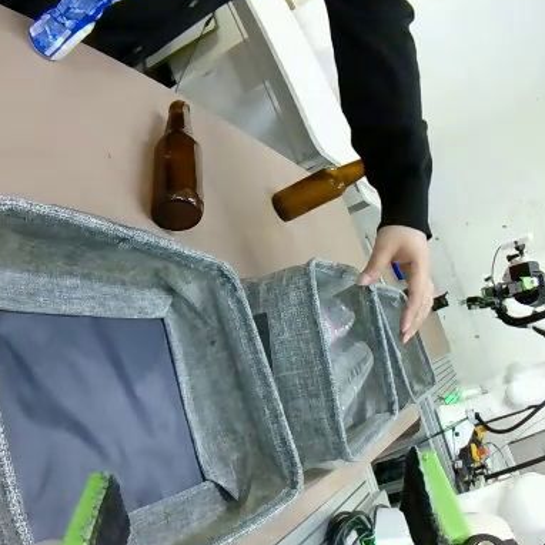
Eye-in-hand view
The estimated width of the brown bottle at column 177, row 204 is 4.9 centimetres.
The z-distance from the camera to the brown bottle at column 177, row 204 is 50.9 centimetres.
